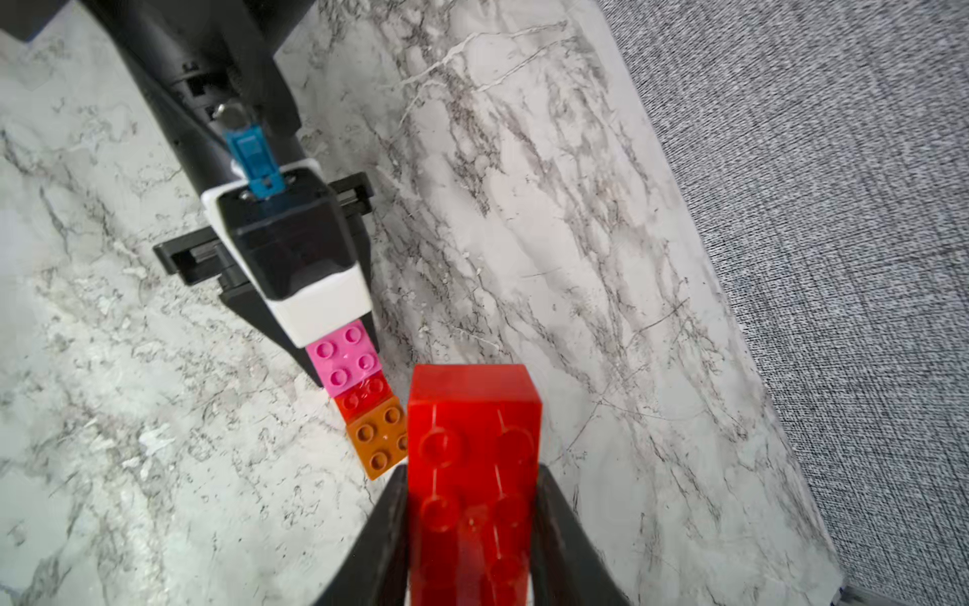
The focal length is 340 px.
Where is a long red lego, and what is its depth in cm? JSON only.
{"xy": [476, 407], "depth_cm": 7.7}
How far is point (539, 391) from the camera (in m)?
0.33
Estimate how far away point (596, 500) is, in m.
0.33
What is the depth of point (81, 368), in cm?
20.6
